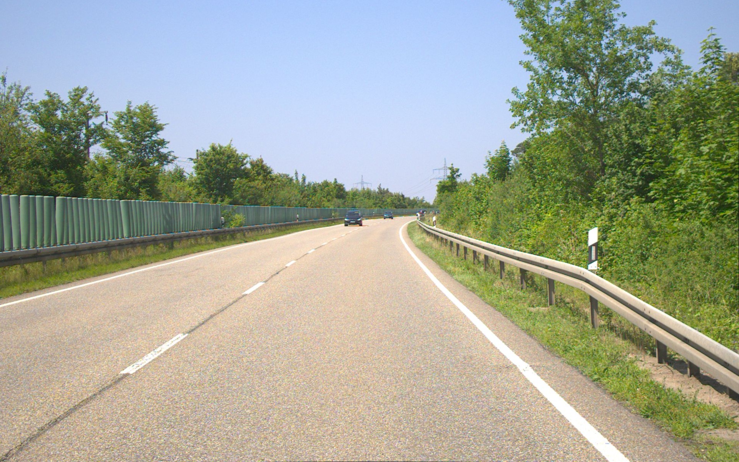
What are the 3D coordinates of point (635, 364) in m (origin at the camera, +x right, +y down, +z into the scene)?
(2.53, 1.30, 12.44)

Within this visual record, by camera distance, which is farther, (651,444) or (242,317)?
(242,317)

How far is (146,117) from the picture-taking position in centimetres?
6239

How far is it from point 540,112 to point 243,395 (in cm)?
2649

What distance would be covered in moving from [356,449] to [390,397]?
2.45m

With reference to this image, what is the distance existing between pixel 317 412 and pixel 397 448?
5.48ft

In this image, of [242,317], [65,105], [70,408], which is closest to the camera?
[70,408]

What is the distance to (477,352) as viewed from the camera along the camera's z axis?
572 inches

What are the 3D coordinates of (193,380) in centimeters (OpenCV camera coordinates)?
(-157, 139, 1193)

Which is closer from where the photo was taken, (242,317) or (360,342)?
(360,342)

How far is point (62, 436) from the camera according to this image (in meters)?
8.96

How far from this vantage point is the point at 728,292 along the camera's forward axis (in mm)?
18553

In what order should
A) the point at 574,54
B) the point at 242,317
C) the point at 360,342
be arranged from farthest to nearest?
the point at 574,54, the point at 242,317, the point at 360,342

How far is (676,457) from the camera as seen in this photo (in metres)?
8.33

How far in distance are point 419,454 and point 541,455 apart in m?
0.80

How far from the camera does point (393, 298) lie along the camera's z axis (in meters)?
23.1

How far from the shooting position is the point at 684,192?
26.0 metres

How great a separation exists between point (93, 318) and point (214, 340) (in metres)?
4.00

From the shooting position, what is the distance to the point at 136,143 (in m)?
62.8

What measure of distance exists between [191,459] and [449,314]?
1166 cm

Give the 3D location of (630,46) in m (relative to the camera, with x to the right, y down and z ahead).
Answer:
(6.98, -4.75, 34.94)

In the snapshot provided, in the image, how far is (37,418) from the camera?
978 cm
